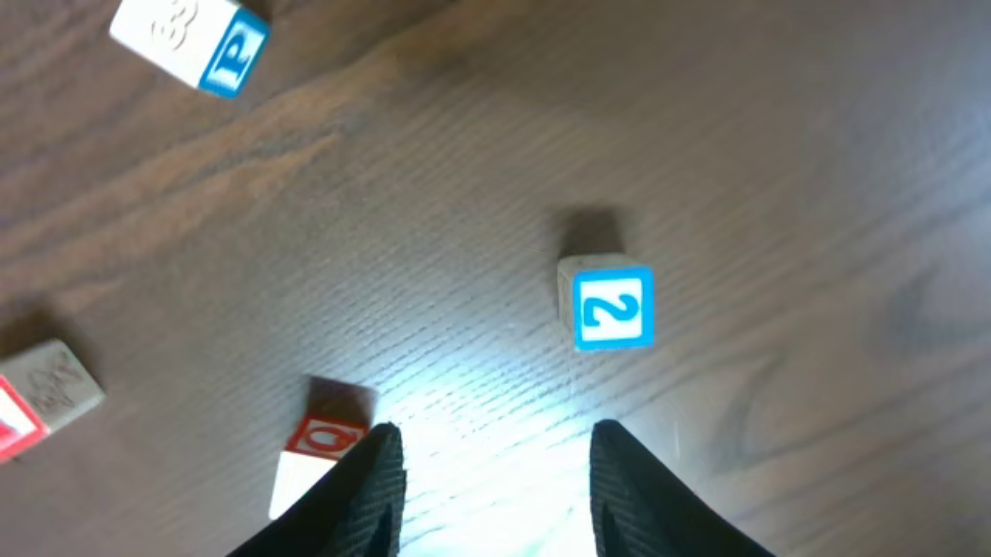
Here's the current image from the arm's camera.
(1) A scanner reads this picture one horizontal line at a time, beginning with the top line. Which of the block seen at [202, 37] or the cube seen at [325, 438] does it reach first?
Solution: the block
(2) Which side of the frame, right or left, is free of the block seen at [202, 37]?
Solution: right
